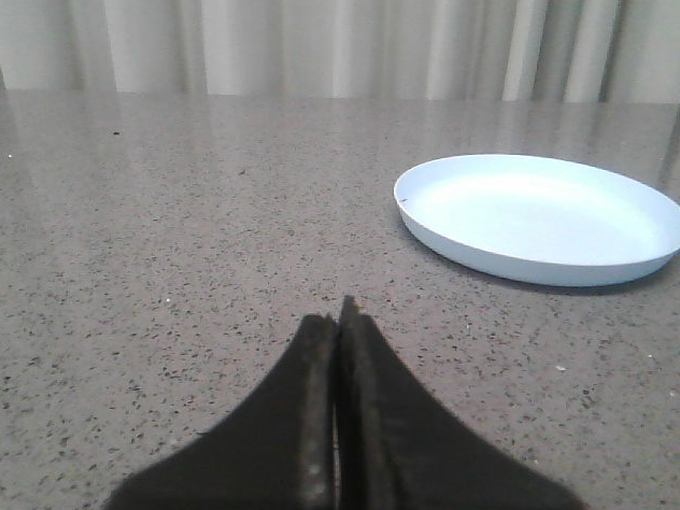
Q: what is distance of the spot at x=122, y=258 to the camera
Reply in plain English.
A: The spot at x=122, y=258 is at a depth of 31.3 cm.
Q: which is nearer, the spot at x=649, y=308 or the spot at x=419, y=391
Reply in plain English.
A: For the spot at x=649, y=308 versus the spot at x=419, y=391, closer to the camera is the spot at x=419, y=391.
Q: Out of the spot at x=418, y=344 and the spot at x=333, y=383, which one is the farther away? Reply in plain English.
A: Between the spot at x=333, y=383 and the spot at x=418, y=344, the one that lies farther from the camera is the spot at x=418, y=344.
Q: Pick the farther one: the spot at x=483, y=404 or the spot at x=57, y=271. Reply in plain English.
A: In this photo, of the spot at x=483, y=404 and the spot at x=57, y=271, the more distant one is the spot at x=57, y=271.
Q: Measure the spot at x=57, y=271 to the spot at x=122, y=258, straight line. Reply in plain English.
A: The estimated distance from the spot at x=122, y=258 to the spot at x=57, y=271 is 3.4 cm.
